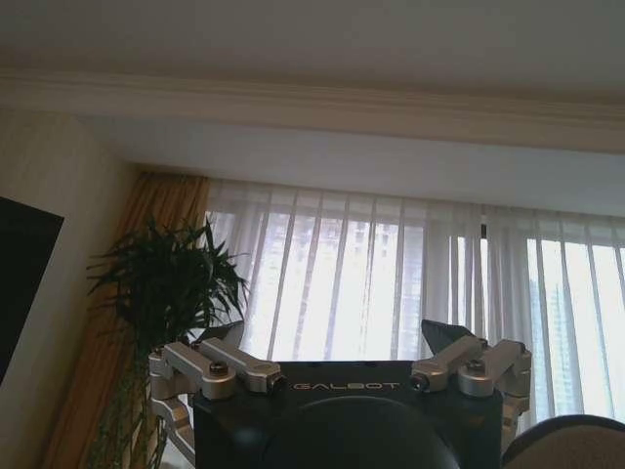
Of the point at (x=538, y=141) and the point at (x=381, y=232), the more distant from the viewpoint is the point at (x=381, y=232).
From the lens, the point at (x=435, y=176) is about 225 centimetres away.
When the point at (x=564, y=371) and the point at (x=507, y=151) are compared by distance to the camera, the closer is the point at (x=507, y=151).
Relative to the camera, the point at (x=554, y=410) sits at a depth of 223 centimetres.
In camera coordinates, the point at (x=79, y=370) has a depth of 230 centimetres.
The vector from the point at (x=435, y=176) to the point at (x=538, y=141) has a length of 56 centimetres.
As the crow flies, the point at (x=507, y=151) to the point at (x=79, y=370) is 270 centimetres.
